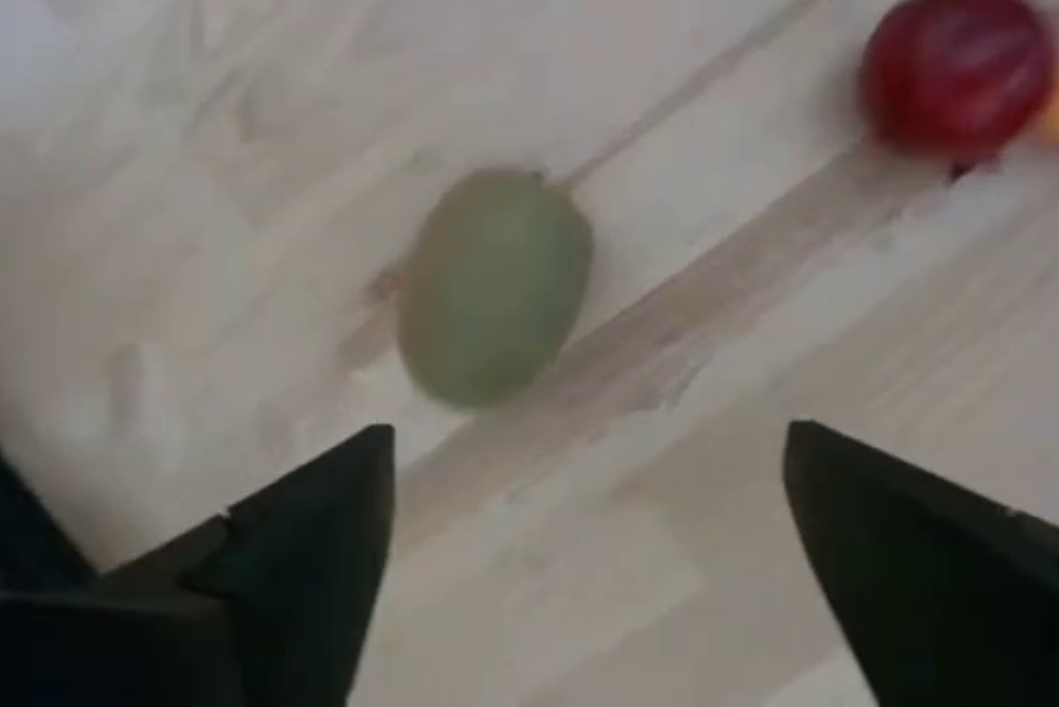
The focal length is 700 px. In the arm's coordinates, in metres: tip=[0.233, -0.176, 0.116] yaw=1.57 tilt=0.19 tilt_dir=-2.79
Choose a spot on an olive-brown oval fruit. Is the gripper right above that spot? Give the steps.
Olive-brown oval fruit: at (496, 282)
Spot straight below the gripper: (580, 329)
Error right in the picture ≈ -0.024 m
Error up in the picture ≈ 0.016 m
Picture right, in the arm's axes = (cos(yaw), sin(yaw)) = (cos(1.57), sin(1.57)) = (0.001, 1.000)
Picture up, in the arm's axes = (-sin(yaw), cos(yaw)) = (-1.000, 0.001)
Move = error right × picture right + error up × picture up = -0.024 × (0.001, 1.000) + 0.016 × (-1.000, 0.001) = (-0.016, -0.024) m
Target = tip + move = (0.233, -0.176) + (-0.016, -0.024) = (0.217, -0.200) m
Length of the move = √((-0.016)² + (-0.024)²) = 0.029 m
Lined up (within 0.02 m)? 0.029 ≥ 0.02, so no
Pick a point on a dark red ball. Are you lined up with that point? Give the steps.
Dark red ball: at (960, 59)
Spot straight below the gripper: (580, 329)
Error right in the picture ≈ 0.098 m
Error up in the picture ≈ 0.075 m
Picture right, in the arm's axes = (cos(yaw), sin(yaw)) = (cos(1.57), sin(1.57)) = (0.001, 1.000)
Picture up, in the arm's axes = (-sin(yaw), cos(yaw)) = (-1.000, 0.001)
Move = error right × picture right + error up × picture up = 0.098 × (0.001, 1.000) + 0.075 × (-1.000, 0.001) = (-0.075, 0.098) m
Target = tip + move = (0.233, -0.176) + (-0.075, 0.098) = (0.158, -0.078) m
Length of the move = √((-0.075)² + 0.098²) = 0.123 m
Lined up (within 0.02 m)? 0.123 ≥ 0.02, so no
